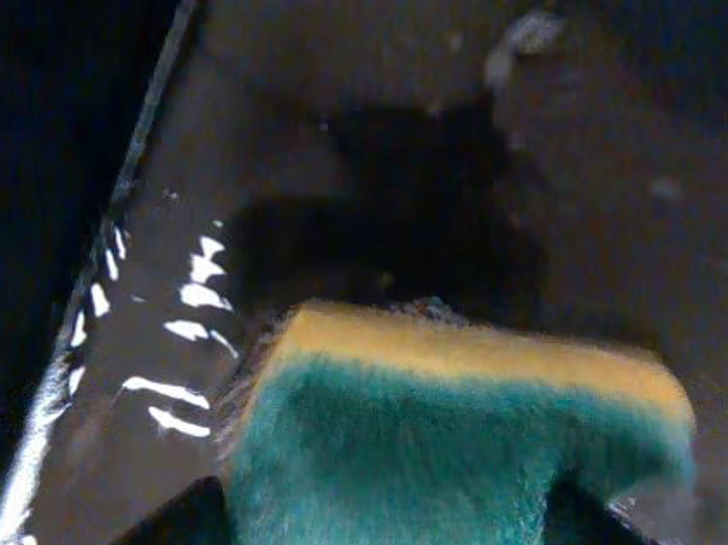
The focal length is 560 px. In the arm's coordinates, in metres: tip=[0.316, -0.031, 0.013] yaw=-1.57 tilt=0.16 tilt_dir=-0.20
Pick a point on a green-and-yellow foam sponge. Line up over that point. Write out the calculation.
Green-and-yellow foam sponge: at (454, 430)
Where the gripper would land: (382, 510)
Gap right in the picture ≈ 0.010 m
Gap up in the picture ≈ 0.020 m
Picture right, in the arm's axes = (cos(yaw), sin(yaw)) = (cos(-1.57), sin(-1.57)) = (0.001, -1.000)
Picture up, in the arm's axes = (-sin(yaw), cos(yaw)) = (1.000, 0.001)
Move = gap right × picture right + gap up × picture up = 0.010 × (0.001, -1.000) + 0.020 × (1.000, 0.001) = (0.020, -0.010) m
Goal = tip + move = (0.316, -0.031) + (0.020, -0.010) = (0.336, -0.041) m
Length of the move = √(0.020² + (-0.010)²) = 0.022 m
Lined up before moving (within 0.02 m)? 0.022 ≥ 0.02, so no
